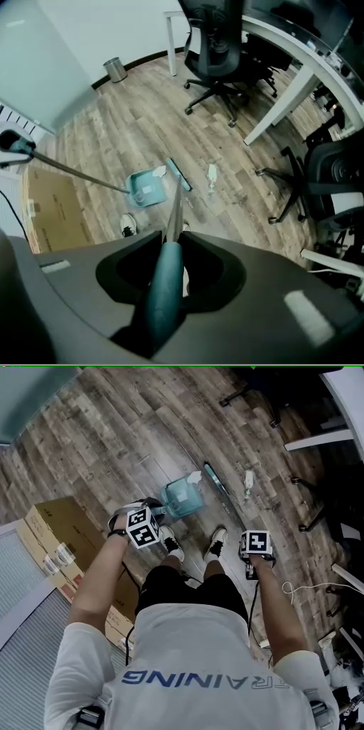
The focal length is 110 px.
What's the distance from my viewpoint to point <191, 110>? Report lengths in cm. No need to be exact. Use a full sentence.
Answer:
Point <191, 110> sits 80cm from the camera.
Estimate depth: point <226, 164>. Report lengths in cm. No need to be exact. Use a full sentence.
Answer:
Relative to the camera, point <226, 164> sits at a depth of 76cm.
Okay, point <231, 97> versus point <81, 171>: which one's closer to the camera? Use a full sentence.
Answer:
Of point <231, 97> and point <81, 171>, nearest the camera position is point <81, 171>.
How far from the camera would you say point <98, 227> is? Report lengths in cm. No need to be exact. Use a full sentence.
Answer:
Looking through the camera, point <98, 227> is about 67cm away.
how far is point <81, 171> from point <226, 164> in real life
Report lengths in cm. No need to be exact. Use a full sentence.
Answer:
Measured in 3D, the distance from point <226, 164> to point <81, 171> is 125cm.
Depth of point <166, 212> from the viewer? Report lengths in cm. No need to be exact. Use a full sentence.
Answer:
The distance between the lens and point <166, 212> is 70cm.
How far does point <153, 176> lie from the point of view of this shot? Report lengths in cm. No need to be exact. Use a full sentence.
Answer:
Relative to the camera, point <153, 176> sits at a depth of 73cm.
